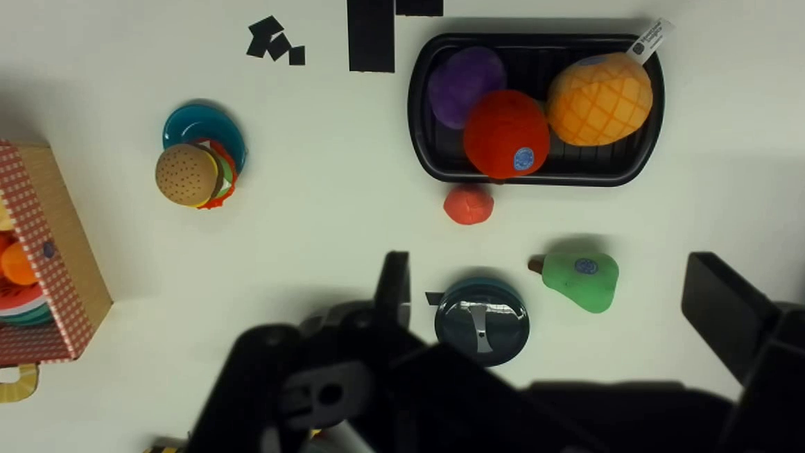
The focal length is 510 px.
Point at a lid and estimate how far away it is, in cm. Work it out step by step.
Pixel: (482, 322)
Endpoints: (443, 295), (525, 342)
Span in the image = sqrt((525 - 443)**2 + (342 - 295)**2) = 95 px
Physical span ~ 11.3 cm
Depth = focal length * physical span / span in the image = 510 * 11.3 / 95 = 60.7 cm
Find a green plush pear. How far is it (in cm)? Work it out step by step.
Pixel: (580, 275)
Endpoints: (550, 254), (613, 293)
Span in the image = sqrt((613 - 550)**2 + (293 - 254)**2) = 74 px
Physical span ~ 7.8 cm
Depth = focal length * physical span / span in the image = 510 * 7.8 / 74 = 53.8 cm
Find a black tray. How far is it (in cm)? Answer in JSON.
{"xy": [537, 55], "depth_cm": 51.7}
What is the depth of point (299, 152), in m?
0.586
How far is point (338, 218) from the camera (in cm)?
60.9
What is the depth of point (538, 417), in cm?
7.8
